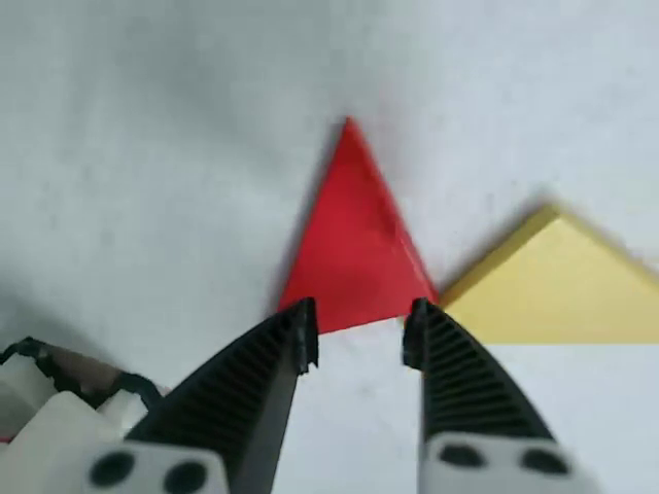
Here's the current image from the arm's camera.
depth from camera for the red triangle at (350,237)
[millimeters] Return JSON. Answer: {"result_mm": 161}
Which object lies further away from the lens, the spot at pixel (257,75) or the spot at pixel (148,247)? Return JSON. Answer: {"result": "spot at pixel (148,247)"}
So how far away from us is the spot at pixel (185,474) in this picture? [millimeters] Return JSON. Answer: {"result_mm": 73}
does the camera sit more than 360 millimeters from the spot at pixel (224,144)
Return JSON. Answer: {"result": false}
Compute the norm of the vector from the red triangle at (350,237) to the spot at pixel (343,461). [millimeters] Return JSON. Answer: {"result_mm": 132}
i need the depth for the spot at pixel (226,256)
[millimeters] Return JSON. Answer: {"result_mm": 181}
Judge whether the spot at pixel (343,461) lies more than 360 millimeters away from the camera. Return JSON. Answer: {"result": false}
